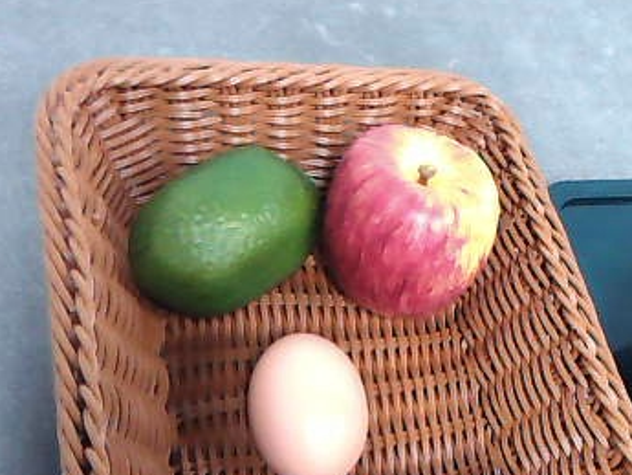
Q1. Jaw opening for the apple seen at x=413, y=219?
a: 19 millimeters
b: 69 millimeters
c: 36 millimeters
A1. b

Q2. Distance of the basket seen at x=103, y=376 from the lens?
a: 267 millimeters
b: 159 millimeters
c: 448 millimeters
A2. a

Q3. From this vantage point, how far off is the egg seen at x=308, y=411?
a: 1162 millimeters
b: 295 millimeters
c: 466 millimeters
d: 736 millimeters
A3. b

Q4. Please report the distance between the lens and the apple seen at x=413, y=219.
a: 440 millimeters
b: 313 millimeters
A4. b

